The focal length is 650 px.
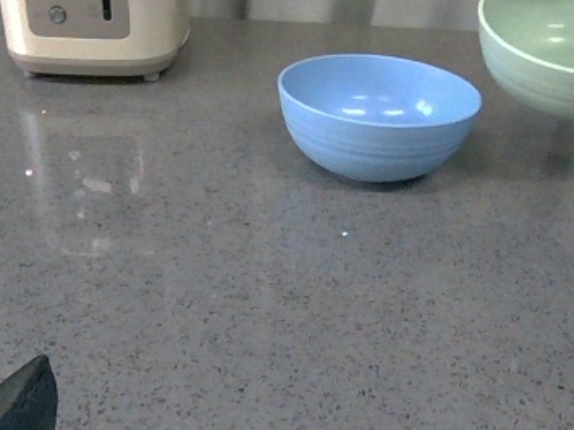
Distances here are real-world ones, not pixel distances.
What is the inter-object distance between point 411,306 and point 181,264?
0.121 m

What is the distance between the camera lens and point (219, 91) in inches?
22.52

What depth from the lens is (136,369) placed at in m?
0.270

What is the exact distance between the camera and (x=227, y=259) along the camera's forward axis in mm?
348

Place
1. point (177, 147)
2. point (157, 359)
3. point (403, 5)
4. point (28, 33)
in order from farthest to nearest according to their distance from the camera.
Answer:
point (403, 5) > point (28, 33) > point (177, 147) > point (157, 359)

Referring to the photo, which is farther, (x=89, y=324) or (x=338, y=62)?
(x=338, y=62)

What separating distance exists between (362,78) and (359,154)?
11.8cm

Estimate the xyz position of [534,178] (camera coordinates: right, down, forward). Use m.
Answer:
(0.174, -0.025, 0.463)

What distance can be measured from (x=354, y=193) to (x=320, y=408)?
19.0 centimetres

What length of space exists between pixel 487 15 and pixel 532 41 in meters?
0.054

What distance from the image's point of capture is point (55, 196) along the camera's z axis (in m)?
0.398

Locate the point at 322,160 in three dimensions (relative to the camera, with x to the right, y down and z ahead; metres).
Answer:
(0.022, -0.034, 0.413)

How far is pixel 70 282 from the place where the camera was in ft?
1.055

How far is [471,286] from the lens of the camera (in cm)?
34.0

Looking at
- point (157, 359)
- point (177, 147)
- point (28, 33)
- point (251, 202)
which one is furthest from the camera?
point (28, 33)

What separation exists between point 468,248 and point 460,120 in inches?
3.01

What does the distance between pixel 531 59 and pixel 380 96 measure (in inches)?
4.65

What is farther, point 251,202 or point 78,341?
point 251,202

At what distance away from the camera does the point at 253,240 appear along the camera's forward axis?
1.205ft

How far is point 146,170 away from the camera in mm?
435

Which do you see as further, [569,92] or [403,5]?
[403,5]

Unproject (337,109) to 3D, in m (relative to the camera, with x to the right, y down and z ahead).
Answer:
(0.037, -0.079, 0.489)

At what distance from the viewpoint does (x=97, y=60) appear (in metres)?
0.550
